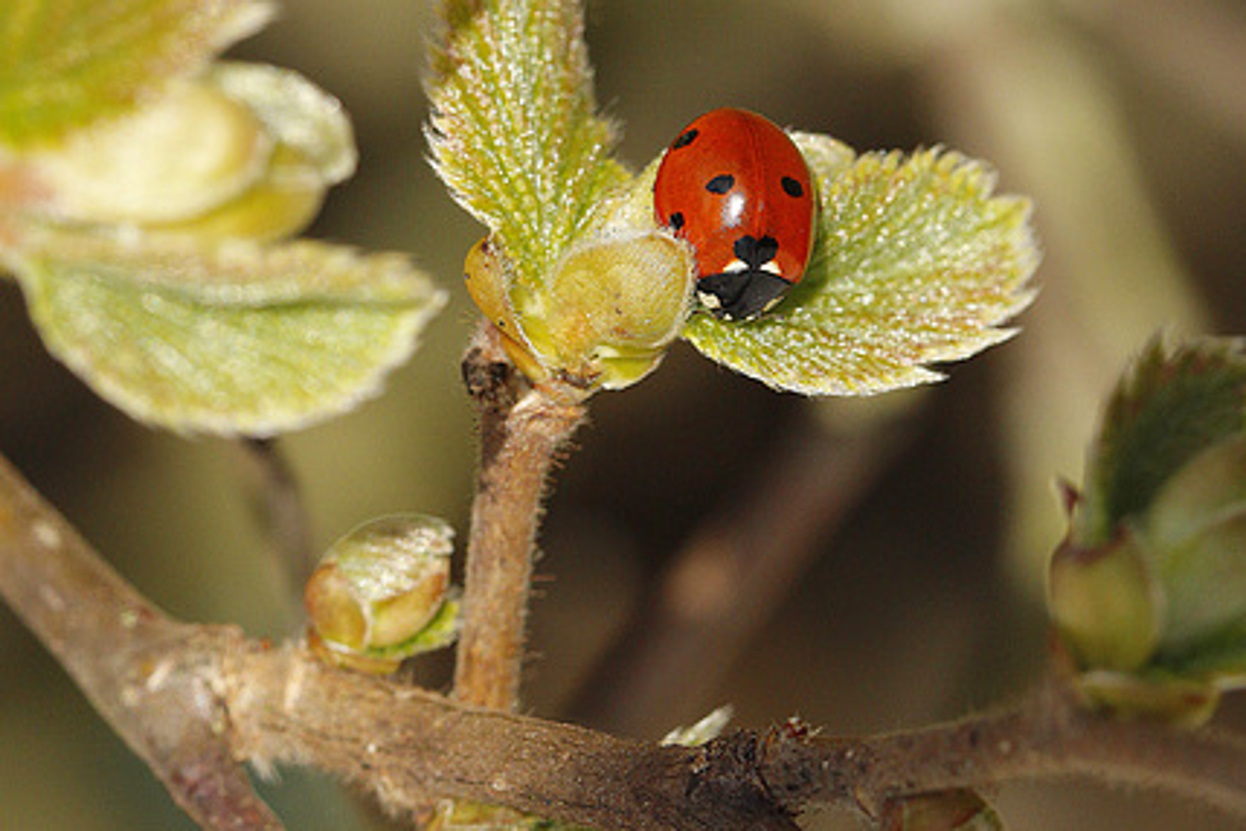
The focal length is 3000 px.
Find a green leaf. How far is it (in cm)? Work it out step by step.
Position in the image: (225, 326)
Edges: (30, 312), (416, 341)
Apparent size = √((416 − 30)² + (341 − 312)²) = 387 px
True size ≈ 1.3 cm
Depth = focal length × true size / apparent size = 3000 × 1.3 / 387 = 10.1 cm
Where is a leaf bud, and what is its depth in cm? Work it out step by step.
Position in the image: (1186, 541)
Edges: (1180, 719), (1195, 341)
Apparent size = √((1195 − 1180)² + (719 − 341)²) = 378 px
True size ≈ 1.1 cm
Depth = focal length × true size / apparent size = 3000 × 1.1 / 378 = 8.7 cm
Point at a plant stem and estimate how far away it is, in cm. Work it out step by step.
Position in the image: (506, 524)
Edges: (486, 707), (518, 376)
Apparent size = √((518 − 486)² + (707 − 376)²) = 333 px
True size ≈ 1.1 cm
Depth = focal length × true size / apparent size = 3000 × 1.1 / 333 = 9.9 cm
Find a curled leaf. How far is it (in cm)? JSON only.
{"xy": [515, 79], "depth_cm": 9.9}
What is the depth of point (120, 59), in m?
0.11
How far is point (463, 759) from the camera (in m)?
0.10
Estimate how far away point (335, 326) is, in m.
0.10
